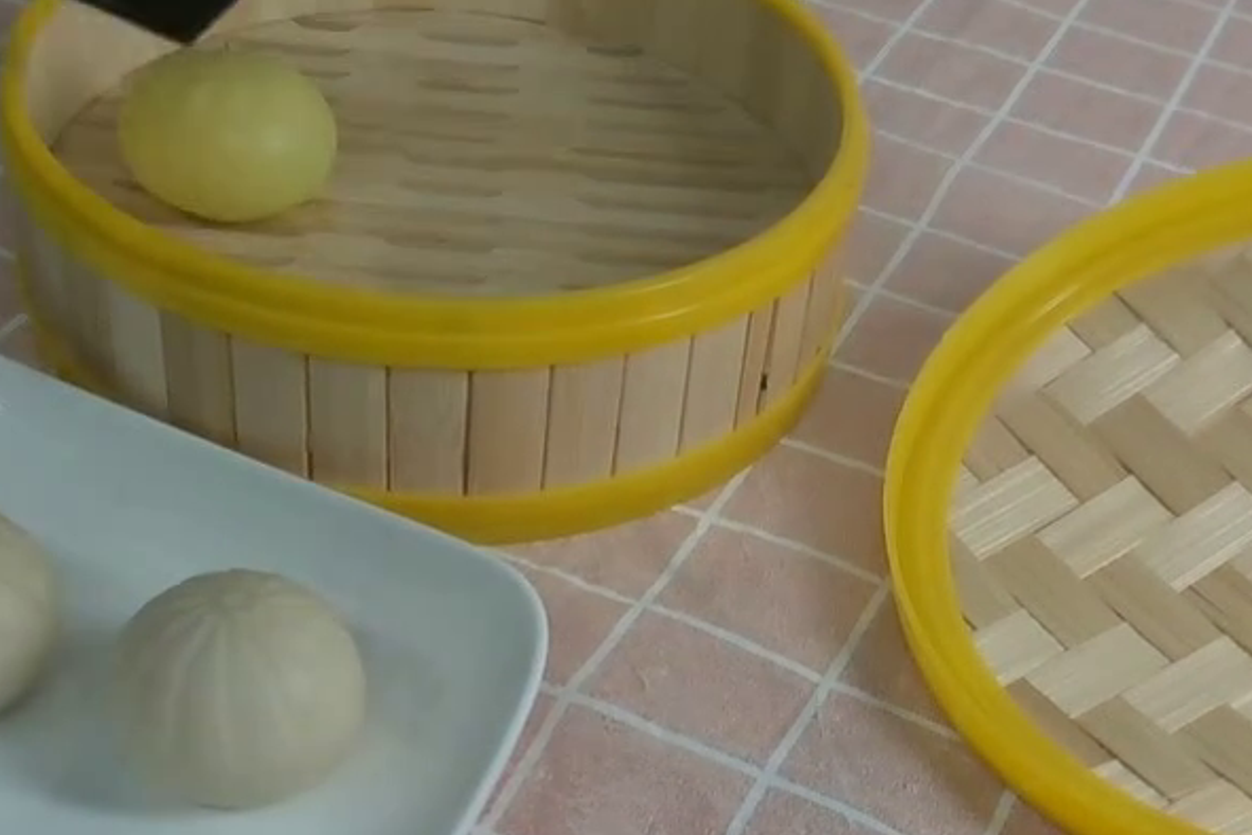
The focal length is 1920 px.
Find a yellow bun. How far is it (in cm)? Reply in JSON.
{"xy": [223, 119], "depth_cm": 48.6}
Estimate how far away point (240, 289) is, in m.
0.43
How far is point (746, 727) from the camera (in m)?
0.43
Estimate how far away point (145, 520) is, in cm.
45.0
